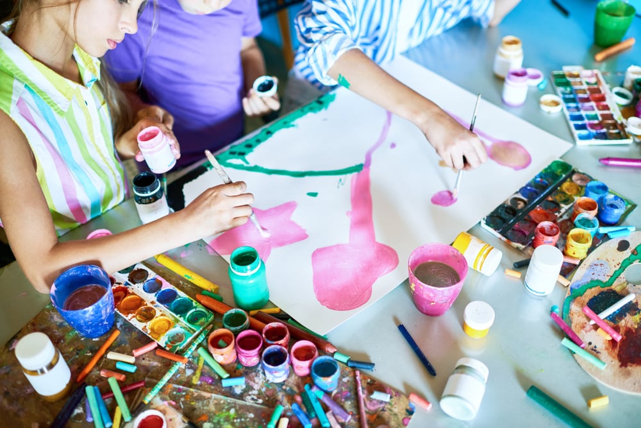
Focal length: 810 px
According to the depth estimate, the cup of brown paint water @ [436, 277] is 102 cm from the camera.
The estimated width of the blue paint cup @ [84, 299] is 7 cm.
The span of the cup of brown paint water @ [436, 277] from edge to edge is 7 cm.
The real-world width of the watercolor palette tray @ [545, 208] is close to 18 cm.
